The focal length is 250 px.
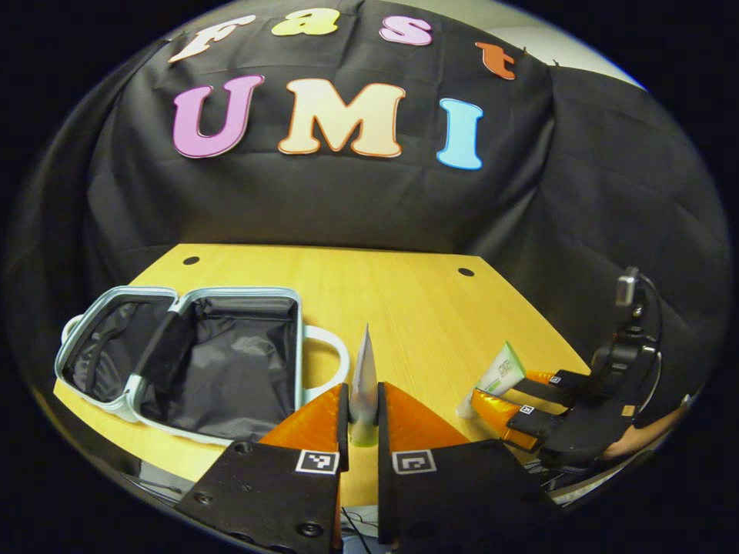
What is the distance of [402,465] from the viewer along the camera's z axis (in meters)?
0.056

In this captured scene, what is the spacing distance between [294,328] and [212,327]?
16.2 cm

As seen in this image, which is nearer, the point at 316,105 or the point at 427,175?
the point at 316,105

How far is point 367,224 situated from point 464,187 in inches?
14.05

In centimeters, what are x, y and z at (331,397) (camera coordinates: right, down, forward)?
(-2.0, 7.2, 11.4)

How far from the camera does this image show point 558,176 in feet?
2.195

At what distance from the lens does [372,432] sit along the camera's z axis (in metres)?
0.105

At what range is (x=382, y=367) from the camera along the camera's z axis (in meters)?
0.374

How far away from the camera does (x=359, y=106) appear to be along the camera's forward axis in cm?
53.9

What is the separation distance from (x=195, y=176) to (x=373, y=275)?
0.665 metres

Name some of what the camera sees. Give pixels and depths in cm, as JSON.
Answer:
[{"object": "suitcase", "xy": [182, 362], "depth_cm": 28.1}, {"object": "slim tube", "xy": [364, 377], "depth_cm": 11.0}, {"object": "wooden table", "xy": [412, 308], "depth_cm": 53.4}]

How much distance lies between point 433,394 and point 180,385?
38.7 centimetres

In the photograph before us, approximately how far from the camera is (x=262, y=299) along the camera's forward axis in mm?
406

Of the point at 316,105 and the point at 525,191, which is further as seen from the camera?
the point at 525,191

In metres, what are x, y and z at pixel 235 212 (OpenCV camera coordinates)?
(-0.420, -0.233, 0.672)

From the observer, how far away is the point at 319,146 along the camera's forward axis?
59.5 cm

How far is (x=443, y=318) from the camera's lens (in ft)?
1.678

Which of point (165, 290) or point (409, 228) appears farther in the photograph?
point (409, 228)
